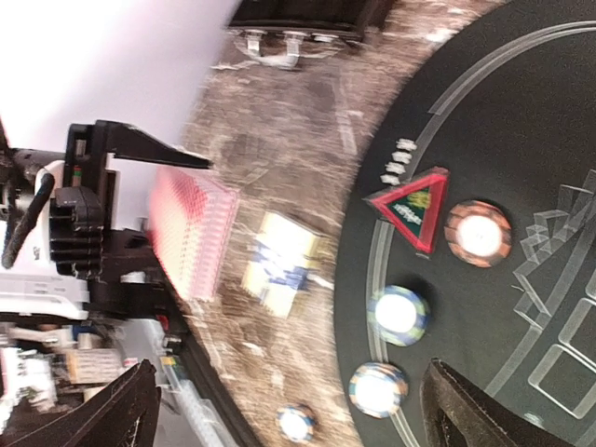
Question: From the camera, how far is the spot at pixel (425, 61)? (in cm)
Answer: 24.2

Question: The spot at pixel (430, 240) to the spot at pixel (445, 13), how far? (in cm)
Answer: 21.4

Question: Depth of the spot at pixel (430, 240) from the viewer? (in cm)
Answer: 22.5

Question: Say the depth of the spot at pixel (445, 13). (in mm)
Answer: 229

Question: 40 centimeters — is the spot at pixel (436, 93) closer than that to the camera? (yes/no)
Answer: Yes

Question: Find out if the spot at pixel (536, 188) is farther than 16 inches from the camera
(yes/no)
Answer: No

